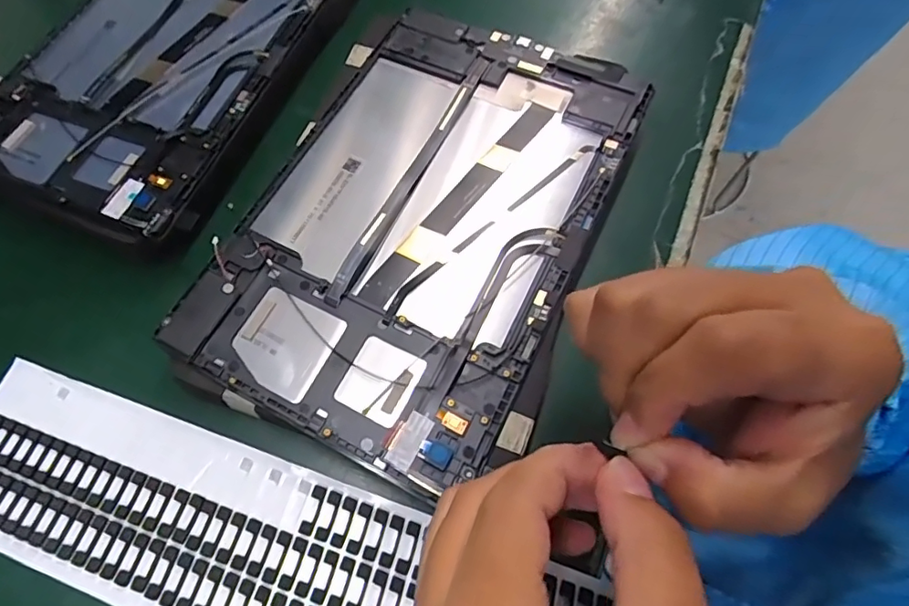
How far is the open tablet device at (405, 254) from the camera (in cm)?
27.0
